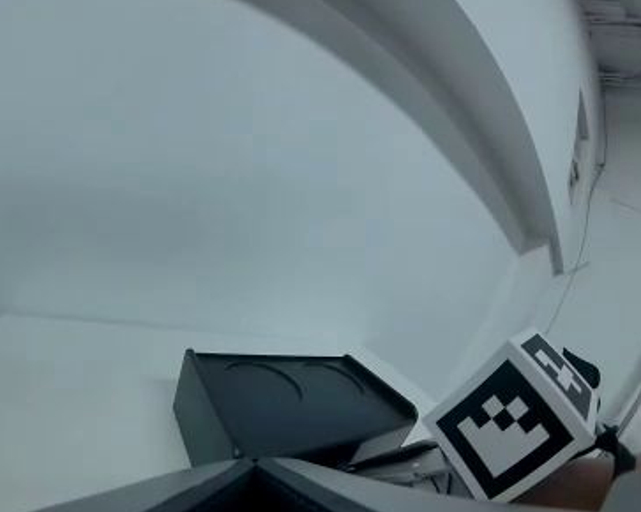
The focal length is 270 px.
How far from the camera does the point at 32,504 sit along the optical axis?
5.8 centimetres

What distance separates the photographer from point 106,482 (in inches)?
4.29

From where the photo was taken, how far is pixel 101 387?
20.0cm

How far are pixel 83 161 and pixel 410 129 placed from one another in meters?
0.637

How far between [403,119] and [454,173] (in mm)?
261

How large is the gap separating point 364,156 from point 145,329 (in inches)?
20.79

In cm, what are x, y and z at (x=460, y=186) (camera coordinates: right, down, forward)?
(41.0, -21.5, 80.3)

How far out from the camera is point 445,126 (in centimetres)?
70.5

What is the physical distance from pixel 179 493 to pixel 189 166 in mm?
414

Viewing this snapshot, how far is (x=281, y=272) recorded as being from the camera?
514 mm

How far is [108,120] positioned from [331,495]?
0.452m

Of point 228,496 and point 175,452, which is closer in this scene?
point 228,496

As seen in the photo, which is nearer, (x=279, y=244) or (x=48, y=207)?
(x=48, y=207)

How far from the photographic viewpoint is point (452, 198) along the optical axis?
79.5 cm

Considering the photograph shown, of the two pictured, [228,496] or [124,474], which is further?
[124,474]

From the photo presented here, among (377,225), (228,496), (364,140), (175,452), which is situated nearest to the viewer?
(228,496)

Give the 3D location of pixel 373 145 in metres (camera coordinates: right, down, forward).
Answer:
(0.112, -0.228, 0.573)

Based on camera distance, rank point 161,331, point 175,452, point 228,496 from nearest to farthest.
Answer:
point 228,496 → point 175,452 → point 161,331

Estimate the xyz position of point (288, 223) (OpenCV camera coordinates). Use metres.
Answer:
(-0.056, -0.061, 0.498)

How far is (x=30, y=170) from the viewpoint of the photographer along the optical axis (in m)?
0.234

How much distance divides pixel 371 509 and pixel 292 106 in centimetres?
51.5

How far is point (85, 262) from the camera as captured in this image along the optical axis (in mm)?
299

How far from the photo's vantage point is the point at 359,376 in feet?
1.126
